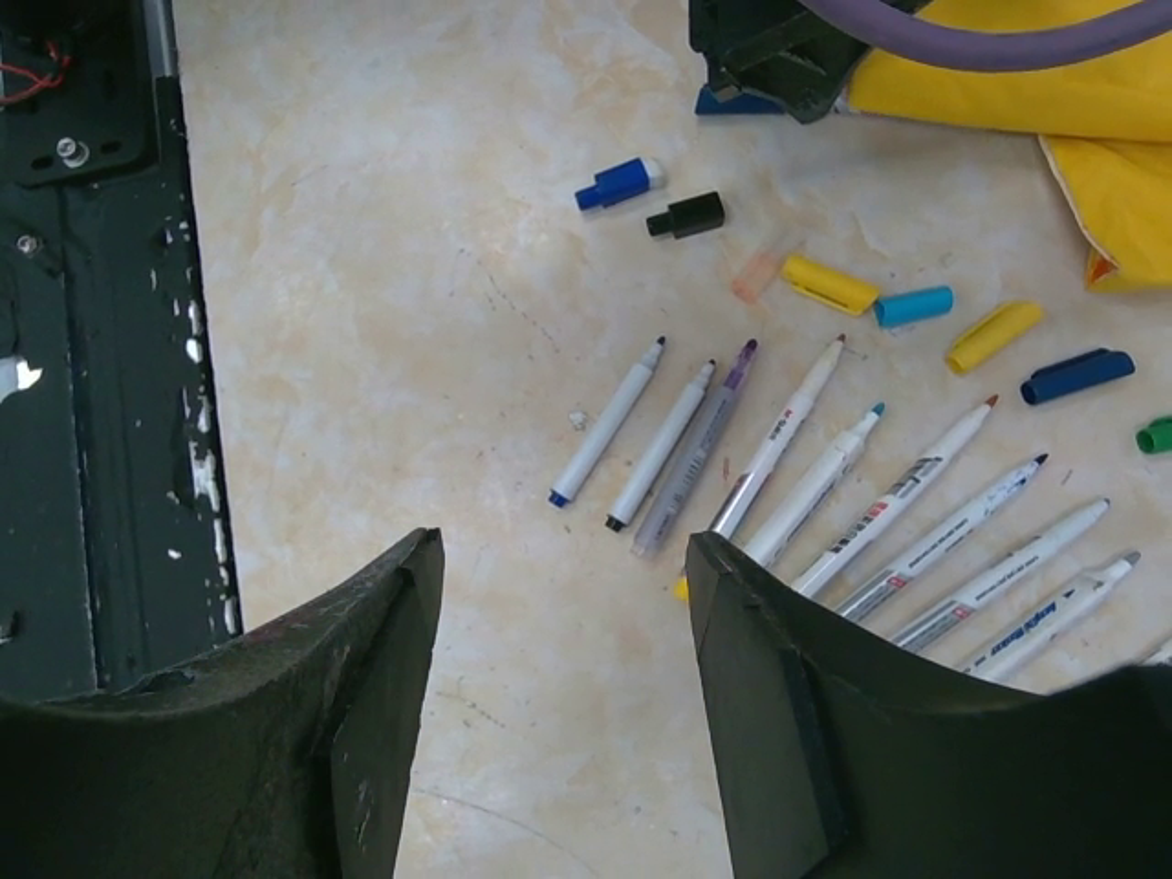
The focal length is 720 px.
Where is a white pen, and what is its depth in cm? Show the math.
Position in the image: (575, 475)
Endpoints: (555, 504), (663, 338)
Span in pixels = sqrt((663 - 555)^2 + (504 - 338)^2) = 198 px
Physical span: about 8.6 cm
Depth = focal length * physical span / span in pixels = 720 * 8.6 / 198 = 31.3 cm
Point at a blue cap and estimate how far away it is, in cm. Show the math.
Position in the image: (912, 306)
Endpoints: (874, 314), (953, 299)
Span in pixels = sqrt((953 - 874)^2 + (314 - 299)^2) = 80 px
Physical span: about 3.3 cm
Depth = focal length * physical span / span in pixels = 720 * 3.3 / 80 = 29.7 cm
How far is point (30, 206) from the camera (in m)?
0.349
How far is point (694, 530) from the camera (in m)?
0.307
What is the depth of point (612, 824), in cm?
29.2
